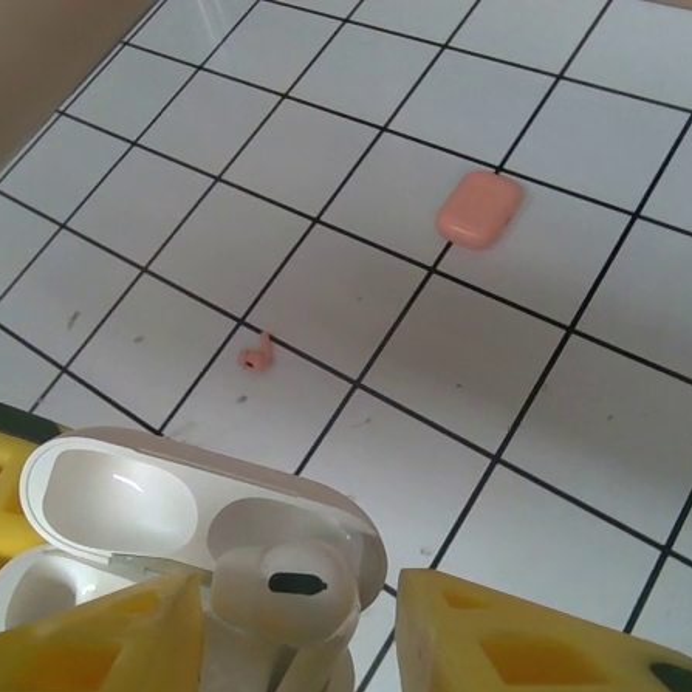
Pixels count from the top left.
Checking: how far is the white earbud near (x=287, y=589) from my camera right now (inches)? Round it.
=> approx. 4 inches
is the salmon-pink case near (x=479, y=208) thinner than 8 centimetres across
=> yes
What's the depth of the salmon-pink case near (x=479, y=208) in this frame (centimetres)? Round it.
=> approx. 42 centimetres
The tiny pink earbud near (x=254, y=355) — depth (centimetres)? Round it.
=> approx. 42 centimetres
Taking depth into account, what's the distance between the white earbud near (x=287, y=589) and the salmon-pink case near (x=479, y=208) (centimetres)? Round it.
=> approx. 39 centimetres
